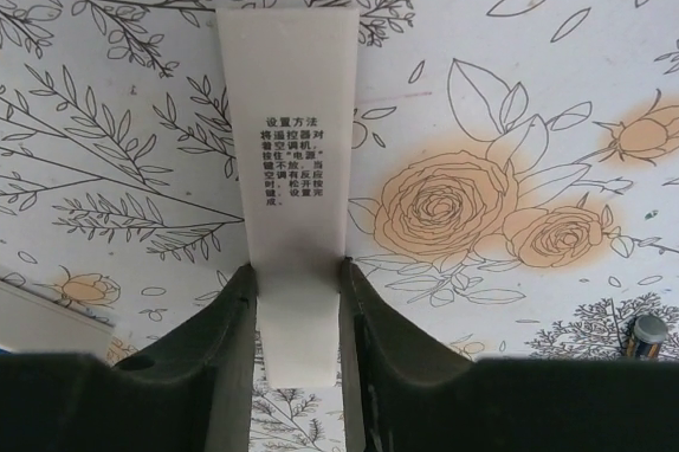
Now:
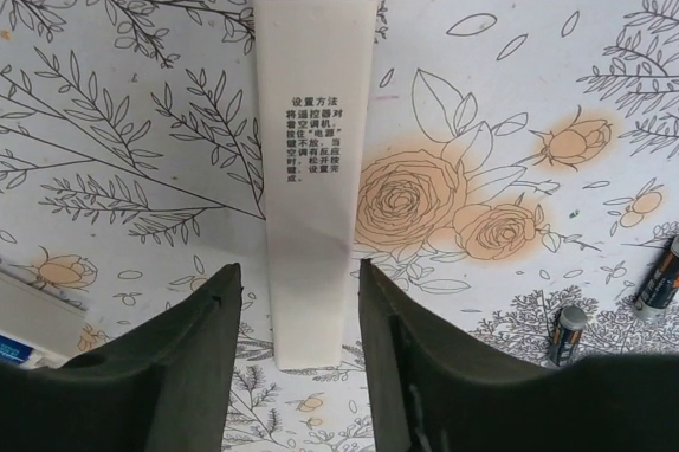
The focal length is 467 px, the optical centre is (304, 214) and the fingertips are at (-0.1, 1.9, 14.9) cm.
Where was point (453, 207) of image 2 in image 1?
[502, 212]
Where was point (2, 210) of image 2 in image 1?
[19, 231]
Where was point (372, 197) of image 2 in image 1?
[407, 204]
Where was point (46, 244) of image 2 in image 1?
[66, 263]
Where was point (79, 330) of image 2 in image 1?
[109, 345]
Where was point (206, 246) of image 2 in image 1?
[228, 261]
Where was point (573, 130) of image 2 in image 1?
[650, 119]
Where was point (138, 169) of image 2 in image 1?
[149, 186]
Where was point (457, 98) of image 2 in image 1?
[502, 90]
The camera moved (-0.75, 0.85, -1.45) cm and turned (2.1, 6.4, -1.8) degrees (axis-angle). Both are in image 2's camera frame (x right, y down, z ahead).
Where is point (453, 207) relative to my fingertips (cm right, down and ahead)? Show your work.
In image 1: (502, 212)
Lens distortion: small
Without the rotation = (502, 212) rotated by (-2.1, -6.4, 1.8) degrees = (443, 234)
Shift in y = 234 - 207 = 27 px
Pixels from centre = 234 - 214 = 20 px
Depth = (focal length * move down - pixels from centre * move ahead) / shift = (467 * 0.85 - 20 * (-1.45)) / 27 = (396.95 - (-29)) / 27 = 425.95 / 27 = 15.8 cm
Right of the camera = (x - centre x) * depth / focal length = (453 - 304) * 15.8 / 467 = 5.0 cm
Down from the camera = (y - centre y) * depth / focal length = (207 - 214) * 15.8 / 467 = -0.2 cm
From the fingertips = (right, down, depth) - fingertips = (5.0, -0.2, 15.8) - (-0.1, 1.9, 14.9) = (5.1, -2.1, 0.9) cm
If I closed now, would that point be between the fingertips? no
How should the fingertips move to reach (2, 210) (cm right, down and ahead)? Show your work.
In image 1: (19, 231)
Lens distortion: small
Without the rotation = (19, 231) rotated by (-2.1, -6.4, 1.8) degrees = (-59, 240)
Shift in x = -59 - 2 = -61 px
Pixels from centre = -59 - 304 = -363 px
Depth = (focal length * move right - pixels from centre * move ahead) / shift = (467 * (-0.75) - (-363) * (-1.45)) / (-61) = (-350.25 - 526.35) / (-61) = -876.6 / (-61) = 14.4 cm
Right of the camera = (x - centre x) * depth / focal length = (2 - 304) * 14.4 / 467 = -9.3 cm
Down from the camera = (y - centre y) * depth / focal length = (210 - 214) * 14.4 / 467 = -0.1 cm
From the fingertips = (right, down, depth) - fingertips = (-9.3, -0.1, 14.4) - (-0.1, 1.9, 14.9) = (-9.2, -2.0, -0.5) cm
If I closed now, would that point be between the fingertips? no
